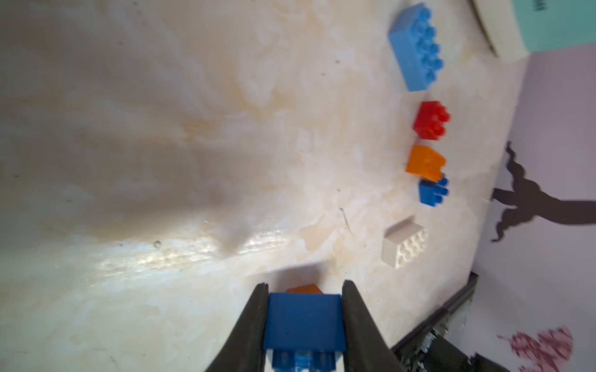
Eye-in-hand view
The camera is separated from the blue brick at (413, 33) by 17.3cm.
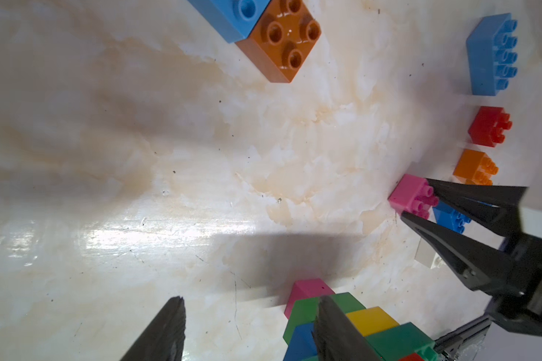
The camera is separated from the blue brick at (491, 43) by 21.7cm.
